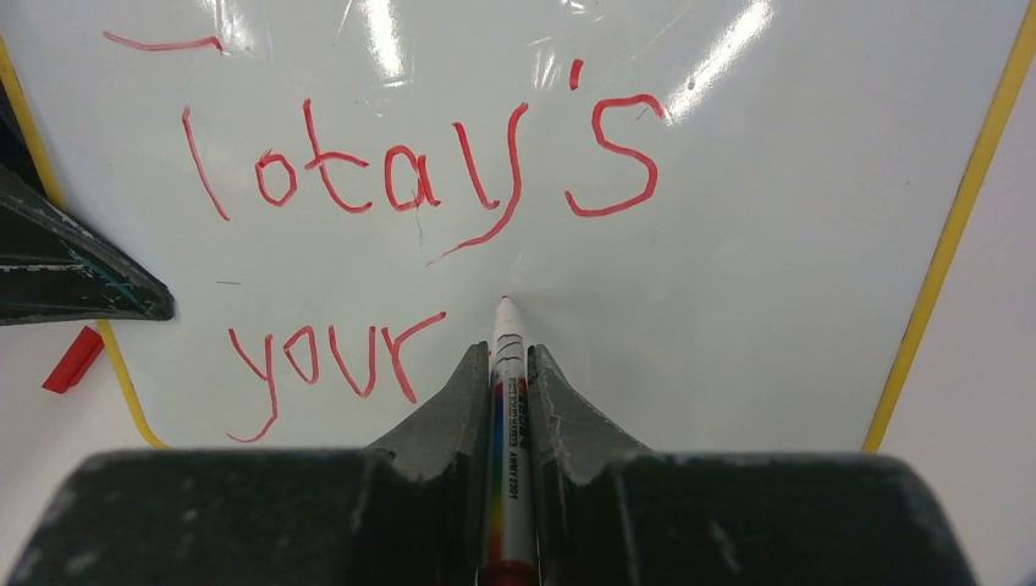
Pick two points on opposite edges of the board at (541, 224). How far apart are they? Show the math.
Physical span ≈ 33.5 cm
Edges: (91, 224), (942, 224)
Span in pixels = 942 - 91 = 851 px
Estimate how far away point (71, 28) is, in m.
0.190
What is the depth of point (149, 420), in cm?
27.1
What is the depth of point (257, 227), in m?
0.216
